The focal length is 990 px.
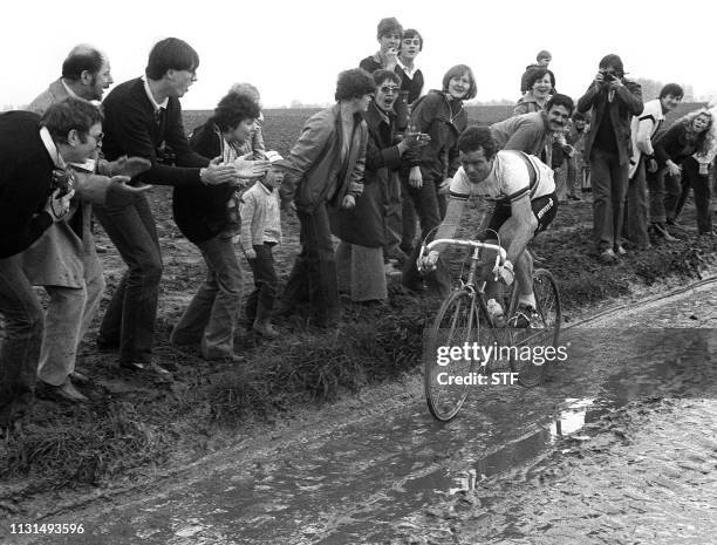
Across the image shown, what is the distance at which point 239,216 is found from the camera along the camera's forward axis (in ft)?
25.0

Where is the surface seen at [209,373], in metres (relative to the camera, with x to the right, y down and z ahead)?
(-1.10, 0.74, 7.30)

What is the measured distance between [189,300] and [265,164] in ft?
8.62

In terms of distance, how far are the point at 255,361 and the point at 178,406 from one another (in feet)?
3.18

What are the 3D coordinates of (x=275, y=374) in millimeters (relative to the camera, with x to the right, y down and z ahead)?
(-604, 746, 7227)

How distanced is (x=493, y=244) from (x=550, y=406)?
1.28 meters

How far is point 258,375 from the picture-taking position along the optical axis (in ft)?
23.7

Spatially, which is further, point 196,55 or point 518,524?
point 196,55

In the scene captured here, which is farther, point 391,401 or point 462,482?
point 391,401

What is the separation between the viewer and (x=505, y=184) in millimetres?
7395

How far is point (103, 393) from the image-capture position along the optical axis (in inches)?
264

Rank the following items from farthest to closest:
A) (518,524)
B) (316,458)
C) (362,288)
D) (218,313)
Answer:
(362,288), (218,313), (316,458), (518,524)

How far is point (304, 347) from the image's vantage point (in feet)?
25.1

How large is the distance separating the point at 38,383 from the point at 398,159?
417cm

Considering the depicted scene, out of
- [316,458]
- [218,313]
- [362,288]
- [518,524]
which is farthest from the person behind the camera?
[362,288]

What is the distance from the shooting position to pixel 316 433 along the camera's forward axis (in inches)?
266

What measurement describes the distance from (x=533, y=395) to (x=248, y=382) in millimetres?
2256

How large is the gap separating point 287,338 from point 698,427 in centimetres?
329

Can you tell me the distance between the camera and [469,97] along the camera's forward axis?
10375 mm

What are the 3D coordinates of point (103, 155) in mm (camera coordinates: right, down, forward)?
(-1778, -817, 6891)

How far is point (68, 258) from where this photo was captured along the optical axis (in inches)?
249

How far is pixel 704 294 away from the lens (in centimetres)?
1134

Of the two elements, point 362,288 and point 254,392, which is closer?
point 254,392
